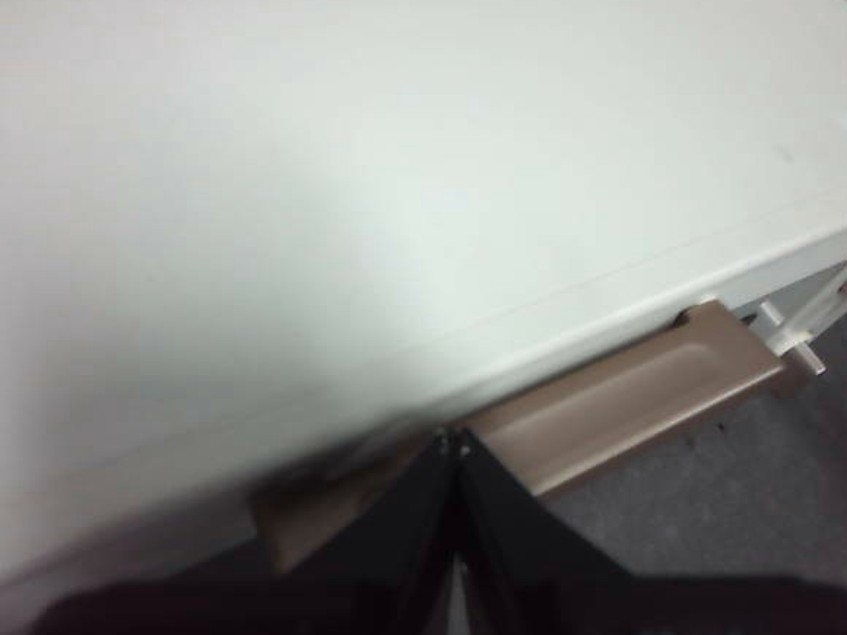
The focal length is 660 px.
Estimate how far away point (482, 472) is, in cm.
10.8
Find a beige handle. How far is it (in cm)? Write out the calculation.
Location: (619, 406)
Edge pixels: (608, 358), (649, 440)
Apparent size = √((649 - 608)² + (440 - 358)²) = 92 px
Actual size ≈ 2.3 cm
Distance from the camera = focal length × actual size / apparent size = 660 × 2.3 / 92 = 16.5 cm
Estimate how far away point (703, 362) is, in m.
0.173
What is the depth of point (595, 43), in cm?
22.5
